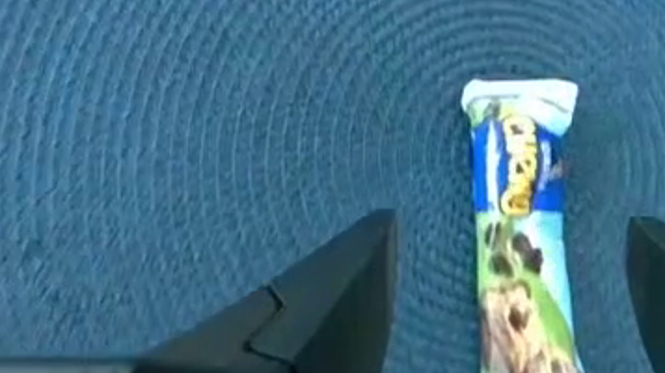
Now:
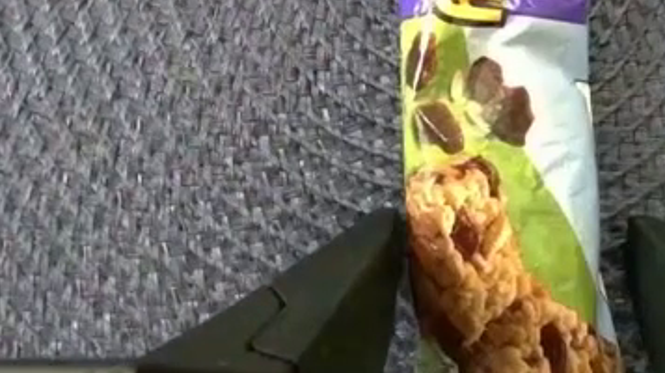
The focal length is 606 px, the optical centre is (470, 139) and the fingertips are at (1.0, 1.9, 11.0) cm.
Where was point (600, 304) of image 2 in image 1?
[576, 356]
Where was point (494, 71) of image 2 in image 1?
[525, 239]
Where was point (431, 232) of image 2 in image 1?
[498, 316]
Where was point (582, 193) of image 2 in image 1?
[566, 299]
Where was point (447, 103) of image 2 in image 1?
[505, 253]
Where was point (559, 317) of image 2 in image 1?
[559, 358]
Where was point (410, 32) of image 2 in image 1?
[487, 220]
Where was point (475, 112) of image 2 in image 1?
[518, 258]
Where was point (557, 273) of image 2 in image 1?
[558, 340]
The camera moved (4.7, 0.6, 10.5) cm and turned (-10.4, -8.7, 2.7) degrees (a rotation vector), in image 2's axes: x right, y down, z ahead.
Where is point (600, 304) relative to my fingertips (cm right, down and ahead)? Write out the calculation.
Match in image 1: (576, 356)
Lens distortion: small
Without the rotation = (576, 356) rotated by (10.4, 8.7, -2.7) degrees = (675, 237)
Disparity in x = 675 - 600 = 75 px
Pixels from centre = 675 - 470 = 205 px
Depth = (focal length * move right - pixels from centre * move ahead) / disparity = (606 * 4.7 - 205 * 10.5) / 75 = (2848.2 - 2152.5) / 75 = 695.7 / 75 = 9.3 cm
Right of the camera = (x - centre x) * depth / focal length = (600 - 470) * 9.3 / 606 = 2.0 cm
Down from the camera = (y - centre y) * depth / focal length = (304 - 139) * 9.3 / 606 = 2.5 cm
From the fingertips = (right, down, depth) - fingertips = (2.0, 2.5, 9.3) - (1.0, 1.9, 11.0) = (1.0, 0.6, -1.7) cm
Between the fingers? yes
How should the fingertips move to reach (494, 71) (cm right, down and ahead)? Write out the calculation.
Match in image 1: (525, 239)
Lens distortion: small
Without the rotation = (525, 239) rotated by (10.4, 8.7, -2.7) degrees = (621, 124)
Disparity in x = 621 - 494 = 127 px
Pixels from centre = 621 - 470 = 151 px
Depth = (focal length * move right - pixels from centre * move ahead) / disparity = (606 * 4.7 - 151 * 10.5) / 127 = (2848.2 - 1585.5) / 127 = 1262.7 / 127 = 9.9 cm
Right of the camera = (x - centre x) * depth / focal length = (494 - 470) * 9.9 / 606 = 0.4 cm
Down from the camera = (y - centre y) * depth / focal length = (71 - 139) * 9.9 / 606 = -1.1 cm
From the fingertips = (right, down, depth) - fingertips = (0.4, -1.1, 9.9) - (1.0, 1.9, 11.0) = (-0.6, -3.0, -1.1) cm
Between the fingers? no
